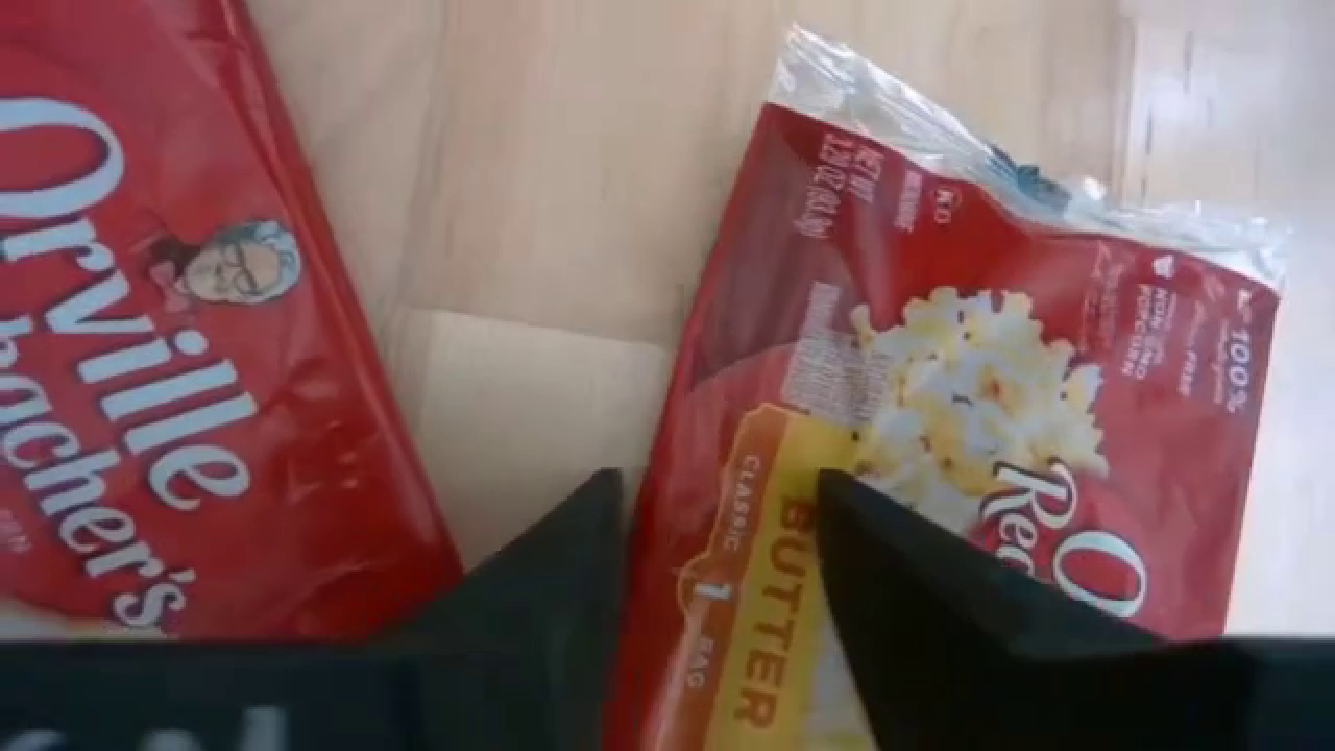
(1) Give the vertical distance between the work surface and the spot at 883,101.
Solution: Approx. 0.000 m
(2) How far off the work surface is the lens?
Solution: Approx. 0.110 m
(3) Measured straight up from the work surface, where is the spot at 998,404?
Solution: Approx. 0.018 m
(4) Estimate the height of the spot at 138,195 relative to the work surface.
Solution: Approx. 0.015 m
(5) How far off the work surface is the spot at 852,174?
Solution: Approx. 0.015 m
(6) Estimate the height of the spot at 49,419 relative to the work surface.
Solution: Approx. 0.016 m
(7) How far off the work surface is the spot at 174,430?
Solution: Approx. 0.015 m
